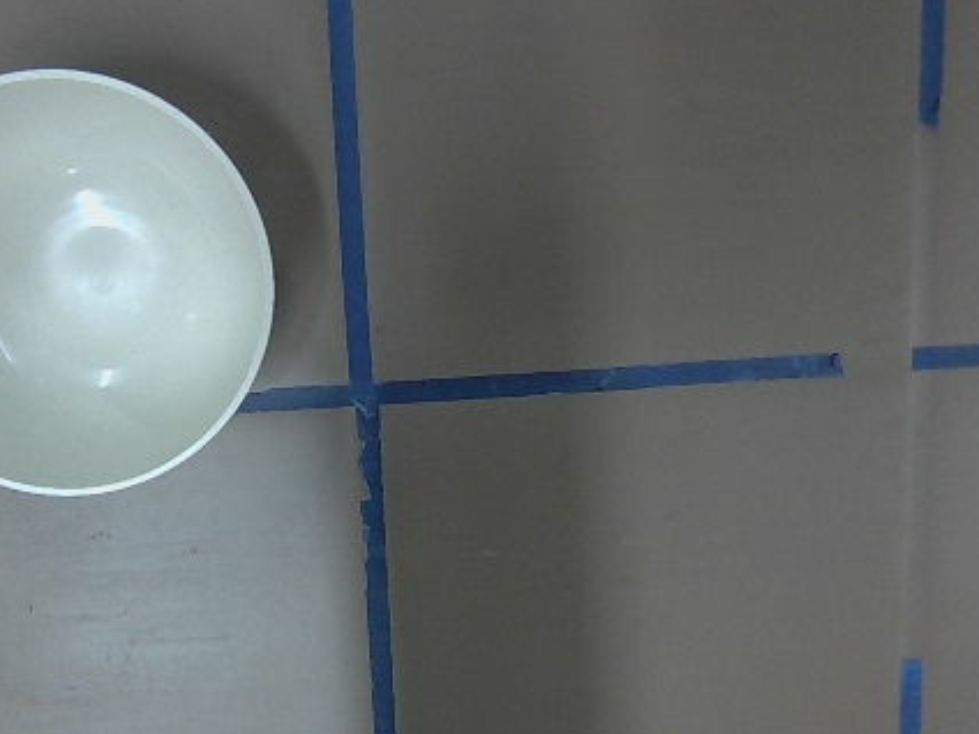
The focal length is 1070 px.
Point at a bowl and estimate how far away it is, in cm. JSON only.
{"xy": [58, 259], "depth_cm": 44.6}
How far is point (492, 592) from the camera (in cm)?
47.6
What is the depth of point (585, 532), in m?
0.47
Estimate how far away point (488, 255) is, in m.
0.45
